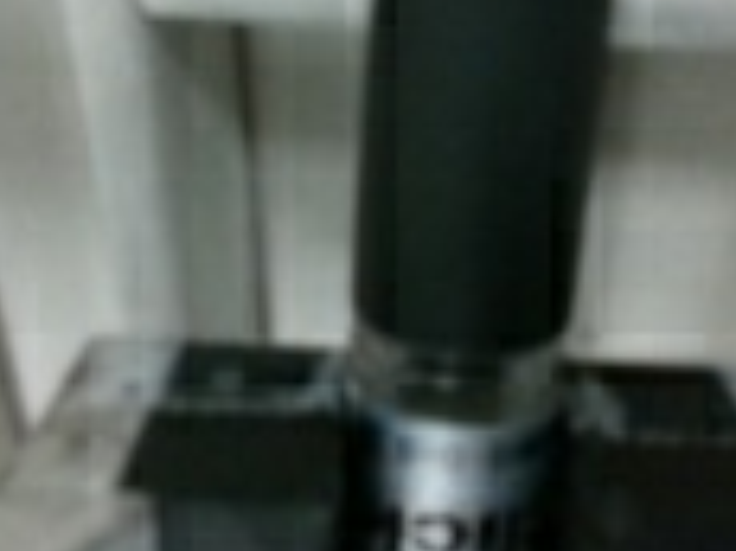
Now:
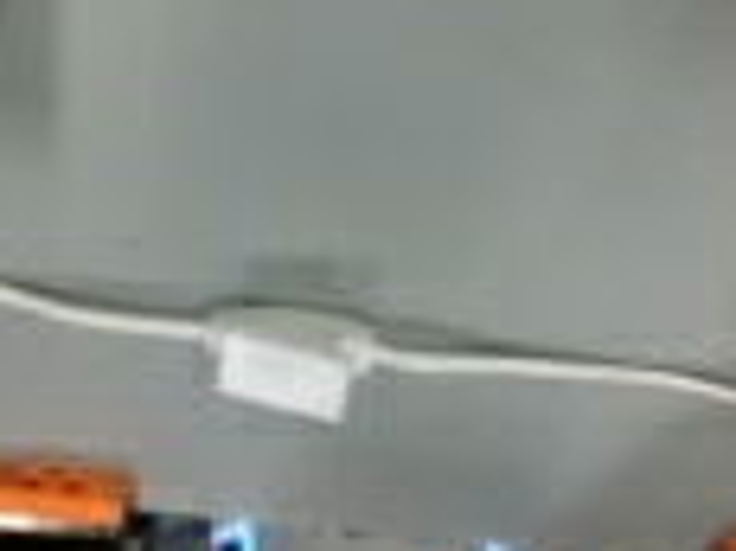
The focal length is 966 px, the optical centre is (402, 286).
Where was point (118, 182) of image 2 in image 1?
out of view
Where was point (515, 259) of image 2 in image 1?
out of view
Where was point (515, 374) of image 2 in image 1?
out of view
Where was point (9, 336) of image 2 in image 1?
out of view
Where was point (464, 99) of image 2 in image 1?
out of view
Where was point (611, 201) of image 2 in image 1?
out of view
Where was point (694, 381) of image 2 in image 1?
out of view
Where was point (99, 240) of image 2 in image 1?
out of view
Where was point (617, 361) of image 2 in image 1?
out of view
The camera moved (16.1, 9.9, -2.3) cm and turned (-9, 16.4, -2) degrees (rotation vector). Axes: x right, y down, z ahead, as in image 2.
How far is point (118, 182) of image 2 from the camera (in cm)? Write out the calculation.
In image 1: out of view, so can't triangulate
Depth by eye ~ 30.9 cm
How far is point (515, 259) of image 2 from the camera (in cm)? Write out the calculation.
In image 1: out of view, so can't triangulate
Depth by eye ~ 33.1 cm
